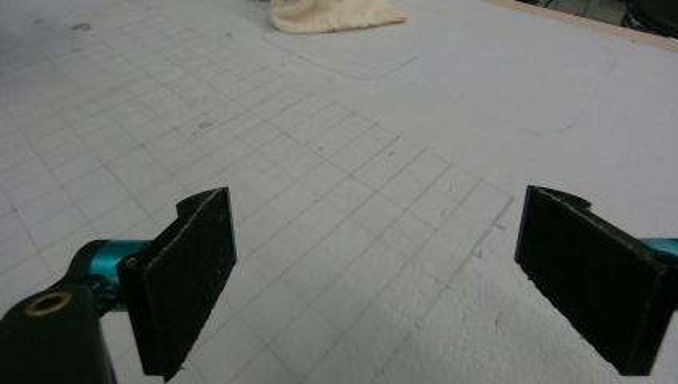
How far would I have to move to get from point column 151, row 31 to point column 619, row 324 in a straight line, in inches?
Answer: Roughly 16.1 inches in a straight line.
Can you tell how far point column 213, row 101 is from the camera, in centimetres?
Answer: About 25.7 centimetres from the camera.
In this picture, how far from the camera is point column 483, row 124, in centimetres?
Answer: 23.6 centimetres.
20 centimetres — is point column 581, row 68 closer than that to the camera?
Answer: no
